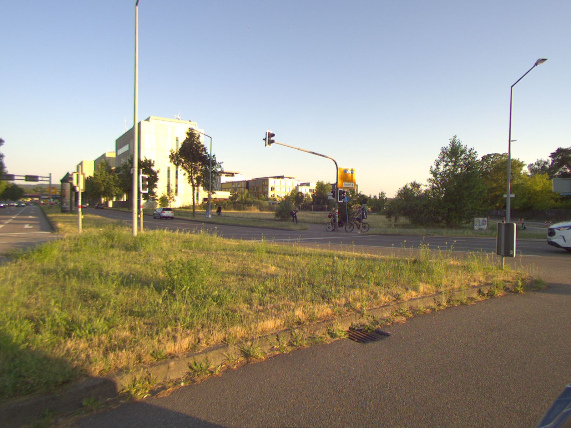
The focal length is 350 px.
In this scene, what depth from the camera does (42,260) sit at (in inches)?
315

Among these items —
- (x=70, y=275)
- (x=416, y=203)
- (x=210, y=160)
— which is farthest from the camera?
(x=210, y=160)

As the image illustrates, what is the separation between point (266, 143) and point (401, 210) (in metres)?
15.2

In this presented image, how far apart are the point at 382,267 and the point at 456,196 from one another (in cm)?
2609

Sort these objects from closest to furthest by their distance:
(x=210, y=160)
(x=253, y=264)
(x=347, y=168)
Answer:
(x=253, y=264), (x=347, y=168), (x=210, y=160)

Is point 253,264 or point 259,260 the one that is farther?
point 259,260

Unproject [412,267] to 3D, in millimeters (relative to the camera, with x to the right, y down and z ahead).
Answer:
(2795, 1135, 7766)

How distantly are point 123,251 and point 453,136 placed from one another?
94.9ft

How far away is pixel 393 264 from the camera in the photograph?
820 cm

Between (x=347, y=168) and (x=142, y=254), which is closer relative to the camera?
(x=142, y=254)

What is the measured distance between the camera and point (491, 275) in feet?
23.7

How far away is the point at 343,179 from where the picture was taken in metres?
26.2

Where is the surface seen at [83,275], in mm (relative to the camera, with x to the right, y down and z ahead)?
(-3669, 1072, 6535)

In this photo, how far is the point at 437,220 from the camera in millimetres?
32037

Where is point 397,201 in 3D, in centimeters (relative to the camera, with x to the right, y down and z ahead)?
(1021, -114, 3215)

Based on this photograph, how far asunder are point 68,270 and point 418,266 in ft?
23.8

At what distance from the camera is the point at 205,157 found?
145 ft

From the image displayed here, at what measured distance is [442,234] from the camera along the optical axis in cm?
2216

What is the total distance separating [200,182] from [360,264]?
4247cm

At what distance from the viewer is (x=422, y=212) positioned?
105 feet

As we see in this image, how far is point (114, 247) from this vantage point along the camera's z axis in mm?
11112

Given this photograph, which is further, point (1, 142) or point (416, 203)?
point (1, 142)

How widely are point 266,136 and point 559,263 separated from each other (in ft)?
52.0
